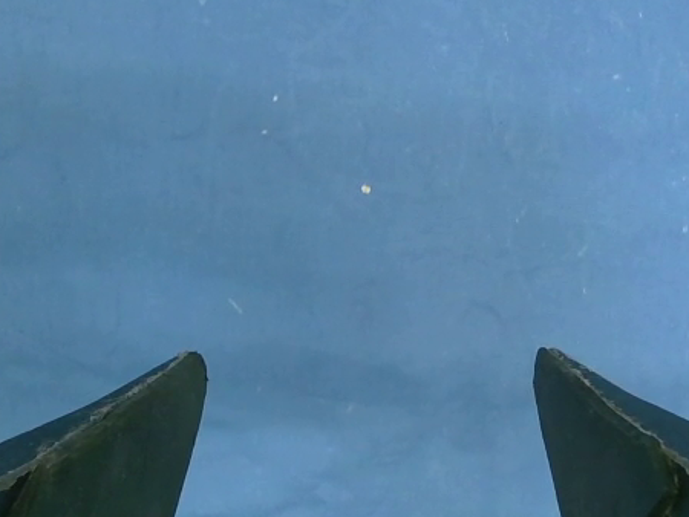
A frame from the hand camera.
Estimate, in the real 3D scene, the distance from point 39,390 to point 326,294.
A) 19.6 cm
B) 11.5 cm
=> B
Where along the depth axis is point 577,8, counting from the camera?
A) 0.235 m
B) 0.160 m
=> A
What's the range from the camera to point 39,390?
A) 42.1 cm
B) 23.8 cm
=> B
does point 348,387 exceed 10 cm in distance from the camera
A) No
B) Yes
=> B
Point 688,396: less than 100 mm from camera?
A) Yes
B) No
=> B
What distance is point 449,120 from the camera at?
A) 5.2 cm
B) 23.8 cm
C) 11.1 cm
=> B
